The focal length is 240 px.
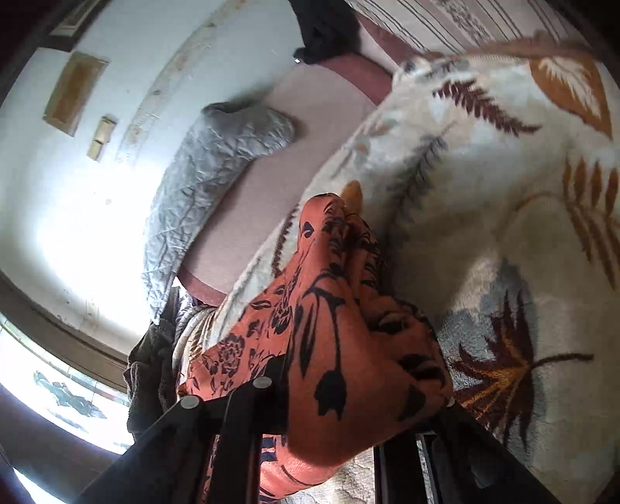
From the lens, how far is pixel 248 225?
1.793ft

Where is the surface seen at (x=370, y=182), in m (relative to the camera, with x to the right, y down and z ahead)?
(0.074, -0.118, 0.290)

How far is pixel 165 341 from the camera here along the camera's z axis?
0.67 metres

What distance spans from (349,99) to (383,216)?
1.230 feet

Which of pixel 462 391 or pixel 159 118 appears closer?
pixel 462 391

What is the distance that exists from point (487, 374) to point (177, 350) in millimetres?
762

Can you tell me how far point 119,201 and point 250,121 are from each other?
0.68 metres

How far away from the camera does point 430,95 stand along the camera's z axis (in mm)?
261

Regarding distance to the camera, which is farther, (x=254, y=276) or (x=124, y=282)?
(x=124, y=282)

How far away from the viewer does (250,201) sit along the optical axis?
518 millimetres

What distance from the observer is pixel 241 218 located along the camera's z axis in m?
0.54

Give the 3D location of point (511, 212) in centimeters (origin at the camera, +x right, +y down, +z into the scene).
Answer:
(13.6, -4.2, 11.9)

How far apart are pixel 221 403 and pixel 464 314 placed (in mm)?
149

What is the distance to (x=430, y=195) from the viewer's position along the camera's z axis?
7.81 inches

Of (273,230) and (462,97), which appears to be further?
(273,230)

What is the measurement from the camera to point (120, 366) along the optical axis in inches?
37.03

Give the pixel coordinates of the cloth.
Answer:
(348, 340)

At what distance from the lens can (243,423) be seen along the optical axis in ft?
0.20
